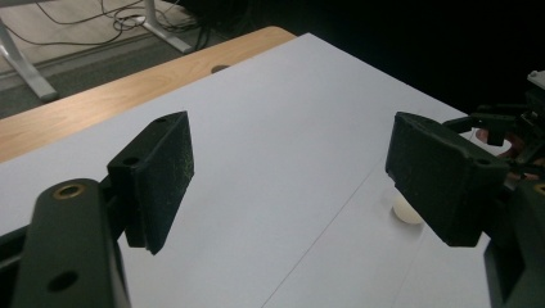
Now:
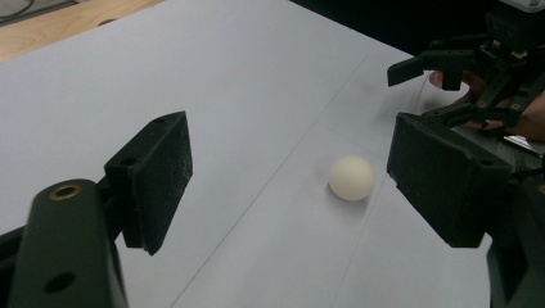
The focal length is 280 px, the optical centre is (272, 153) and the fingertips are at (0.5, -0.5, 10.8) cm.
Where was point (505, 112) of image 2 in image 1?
[540, 168]
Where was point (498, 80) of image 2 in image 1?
[535, 142]
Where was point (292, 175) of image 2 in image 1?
[364, 199]
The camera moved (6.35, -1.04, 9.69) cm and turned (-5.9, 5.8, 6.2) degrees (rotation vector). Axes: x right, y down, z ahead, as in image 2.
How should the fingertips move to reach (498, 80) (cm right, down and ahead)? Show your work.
Match in image 1: (535, 142)
Lens distortion: small, but the parallax is too slight for a reliable depth
Estimated depth ≈ 25.3 cm
Right of the camera ≈ 20.7 cm
Down from the camera ≈ -6.8 cm
Offset = (right, down, depth) − fingertips = (20.7, -6.8, 25.3) − (0.5, -0.5, 10.8) = (20.2, -6.3, 14.5) cm
Between the fingers? no
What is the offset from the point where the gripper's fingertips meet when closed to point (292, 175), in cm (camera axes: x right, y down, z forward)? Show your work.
Match in image 1: (364, 199)
Lens distortion: small
With the camera's turn undone = (364, 199) rotated by (5.9, -5.8, -6.2) degrees = (336, 161)
Disparity in x = 336 − 292 = 44 px
Pixels from centre = 336 − 272 = 64 px
Depth = (focal length × move right − pixels from centre × move ahead) / disparity = (280 × 6.35 − 64 × 9.69) / 44 = (1778 − 620.16) / 44 = 1157.84 / 44 = 26.3 cm
Right of the camera = (x − centre x) × depth / focal length = (292 − 272) × 26.3 / 280 = 1.9 cm
Down from the camera = (y − centre y) × depth / focal length = (175 − 153) × 26.3 / 280 = 2.1 cm
Offset = (right, down, depth) − fingertips = (1.9, 2.1, 26.3) − (0.5, -0.5, 10.8) = (1.4, 2.6, 15.5) cm
Between the fingers? no
